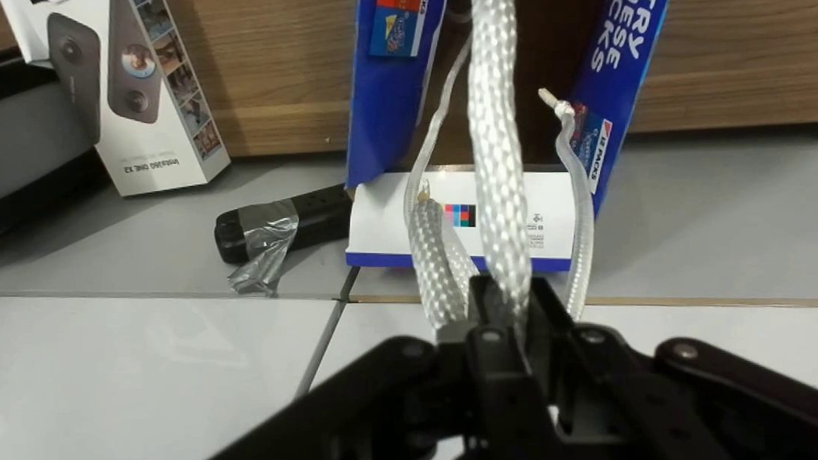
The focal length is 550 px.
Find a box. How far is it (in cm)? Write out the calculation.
Pixel: (87, 10)
Edge pixels: (63, 86), (180, 39)
Span in pixels = √((180 - 63)² + (86 - 39)²) = 126 px
Physical span ≈ 12.7 cm
Distance from the camera = focal length · physical span / span in pixels = 550 · 12.7 / 126 = 55.4 cm
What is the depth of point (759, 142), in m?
0.553
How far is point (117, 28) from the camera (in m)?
0.521
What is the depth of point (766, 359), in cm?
31.8
